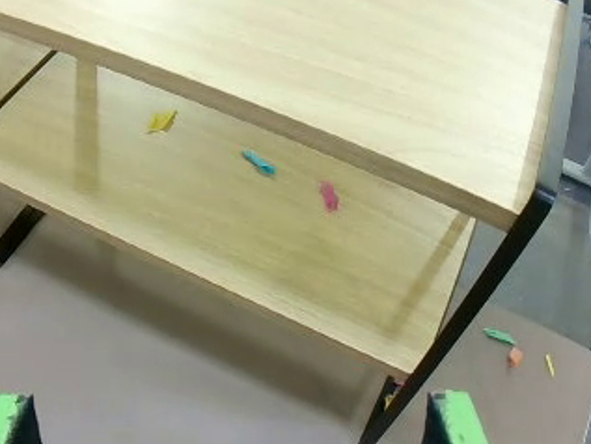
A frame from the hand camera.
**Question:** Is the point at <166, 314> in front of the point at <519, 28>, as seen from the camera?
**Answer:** No.

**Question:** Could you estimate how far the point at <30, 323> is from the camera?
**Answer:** 0.591 m.

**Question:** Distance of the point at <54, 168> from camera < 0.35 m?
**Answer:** No.

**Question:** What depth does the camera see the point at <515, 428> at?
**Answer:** 0.591 m.

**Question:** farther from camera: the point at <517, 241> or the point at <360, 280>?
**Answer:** The point at <360, 280>.

